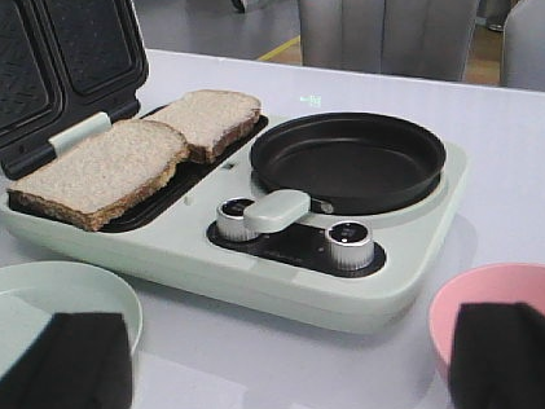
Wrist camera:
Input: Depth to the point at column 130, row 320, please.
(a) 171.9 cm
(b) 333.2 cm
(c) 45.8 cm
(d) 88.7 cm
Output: (c) 45.8 cm
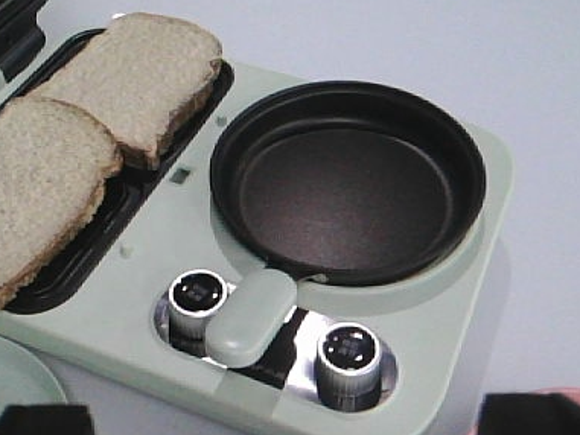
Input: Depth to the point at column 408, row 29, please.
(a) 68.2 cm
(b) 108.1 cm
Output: (a) 68.2 cm
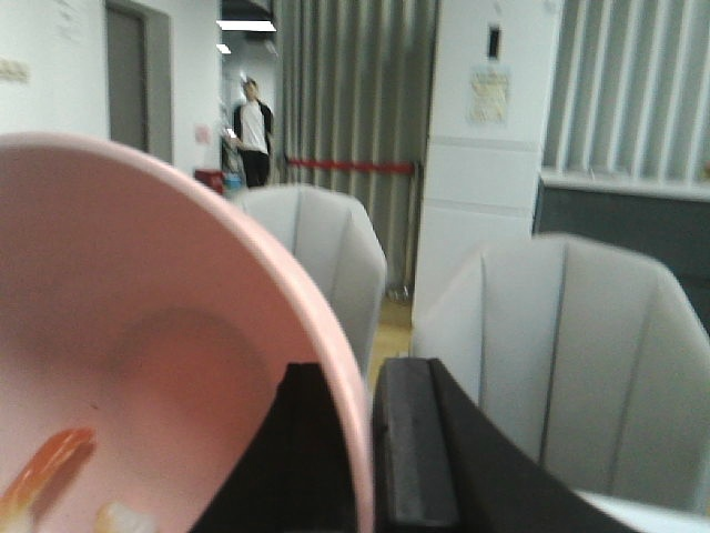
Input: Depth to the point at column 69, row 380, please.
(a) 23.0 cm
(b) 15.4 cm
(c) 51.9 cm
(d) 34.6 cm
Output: (b) 15.4 cm
